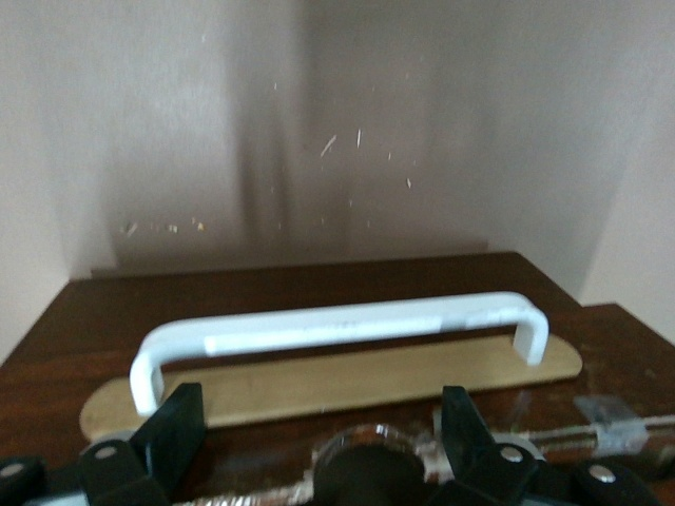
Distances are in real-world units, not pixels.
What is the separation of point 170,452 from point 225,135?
0.194 metres

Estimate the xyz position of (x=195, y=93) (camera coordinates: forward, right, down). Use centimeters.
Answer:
(24.4, -8.7, -9.9)

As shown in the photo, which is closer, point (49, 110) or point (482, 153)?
point (49, 110)

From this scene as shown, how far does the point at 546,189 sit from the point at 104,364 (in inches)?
12.62

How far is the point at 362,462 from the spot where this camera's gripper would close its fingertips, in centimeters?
2.7

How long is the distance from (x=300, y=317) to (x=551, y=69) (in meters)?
0.245

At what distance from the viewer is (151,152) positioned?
0.255m

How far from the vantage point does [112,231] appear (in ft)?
0.899

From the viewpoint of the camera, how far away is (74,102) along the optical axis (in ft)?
0.771

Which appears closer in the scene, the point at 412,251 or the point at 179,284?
the point at 179,284

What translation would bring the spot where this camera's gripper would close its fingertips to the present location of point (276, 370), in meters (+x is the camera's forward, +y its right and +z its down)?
(0.020, -0.019, -0.011)

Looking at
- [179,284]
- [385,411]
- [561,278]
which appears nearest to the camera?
[385,411]

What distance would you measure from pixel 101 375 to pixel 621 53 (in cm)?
37.5

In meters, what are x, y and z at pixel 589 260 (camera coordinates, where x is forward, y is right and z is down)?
(0.360, 0.220, 0.003)

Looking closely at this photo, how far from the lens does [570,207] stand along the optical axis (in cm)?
33.0

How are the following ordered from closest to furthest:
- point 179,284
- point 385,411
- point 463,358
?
point 385,411
point 463,358
point 179,284

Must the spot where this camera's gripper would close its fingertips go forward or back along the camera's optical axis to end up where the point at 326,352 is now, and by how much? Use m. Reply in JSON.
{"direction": "forward", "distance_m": 0.040}

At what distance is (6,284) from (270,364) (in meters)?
0.220

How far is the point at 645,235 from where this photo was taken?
14.08 inches

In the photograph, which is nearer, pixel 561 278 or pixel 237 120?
pixel 237 120

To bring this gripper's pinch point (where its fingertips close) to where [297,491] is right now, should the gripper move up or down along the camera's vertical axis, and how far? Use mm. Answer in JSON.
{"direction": "down", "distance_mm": 20}

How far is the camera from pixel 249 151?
265 mm

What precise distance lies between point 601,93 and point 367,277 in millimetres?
213

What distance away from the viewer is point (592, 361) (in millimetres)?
208

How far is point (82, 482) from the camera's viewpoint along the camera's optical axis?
0.333ft

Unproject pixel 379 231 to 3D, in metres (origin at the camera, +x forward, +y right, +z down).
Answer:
(0.309, 0.029, -0.020)

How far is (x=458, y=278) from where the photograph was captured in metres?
0.285
